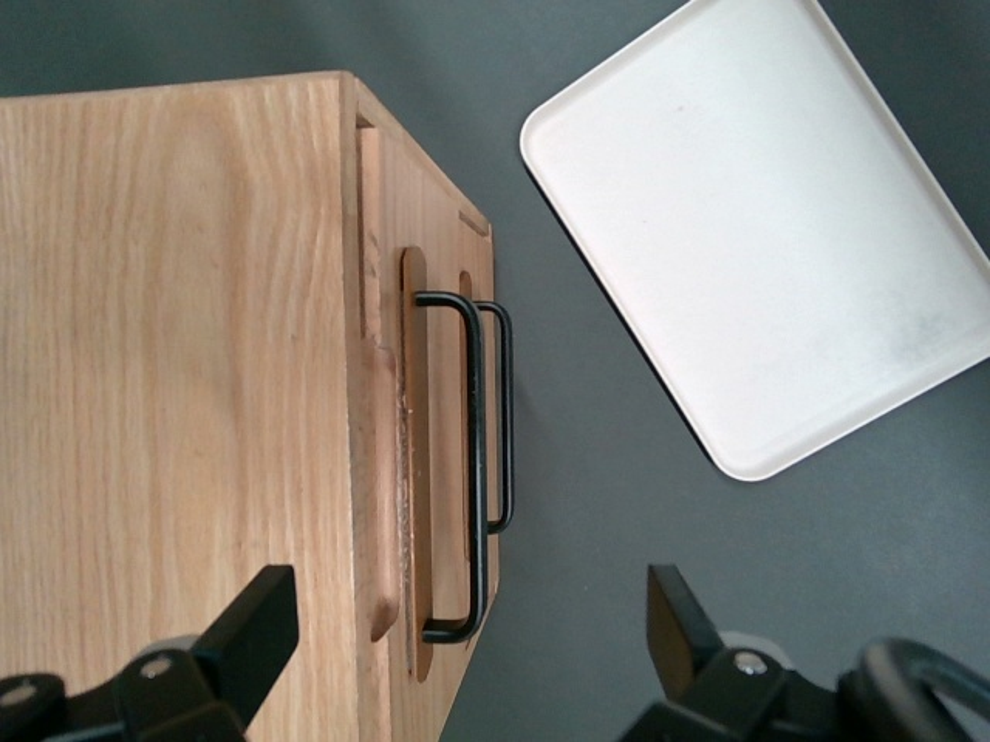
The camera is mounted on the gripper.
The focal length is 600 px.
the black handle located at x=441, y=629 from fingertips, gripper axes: left by 20 mm, down by 87 mm, forward by 119 mm
